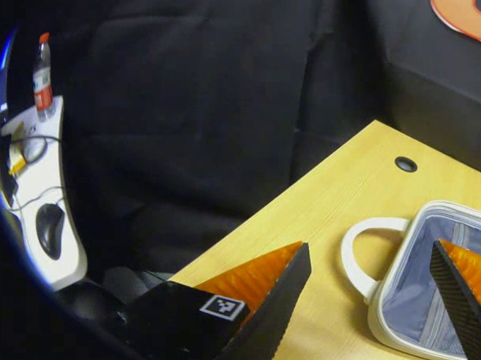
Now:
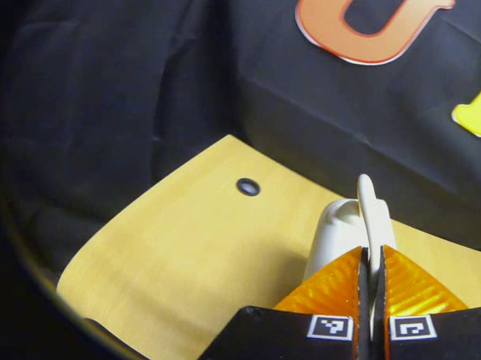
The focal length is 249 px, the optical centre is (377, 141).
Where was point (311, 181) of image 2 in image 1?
[455, 160]
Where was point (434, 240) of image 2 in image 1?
out of view
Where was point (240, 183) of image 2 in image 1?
[398, 161]
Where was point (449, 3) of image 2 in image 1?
out of view
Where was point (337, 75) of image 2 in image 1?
[480, 57]
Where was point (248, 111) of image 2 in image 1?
[397, 95]
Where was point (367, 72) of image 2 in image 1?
out of view
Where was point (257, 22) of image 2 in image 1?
[395, 12]
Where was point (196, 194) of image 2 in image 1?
[362, 169]
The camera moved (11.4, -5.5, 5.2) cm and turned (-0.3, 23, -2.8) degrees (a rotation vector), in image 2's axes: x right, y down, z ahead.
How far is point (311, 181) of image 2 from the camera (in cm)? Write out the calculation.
Same point in image 1: (455, 160)
Lens distortion: too large to triangulate
Estimated depth ≈ 59.4 cm
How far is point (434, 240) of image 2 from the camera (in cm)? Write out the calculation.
Same point in image 1: out of view, so can't triangulate
Estimated depth ≈ 66.4 cm
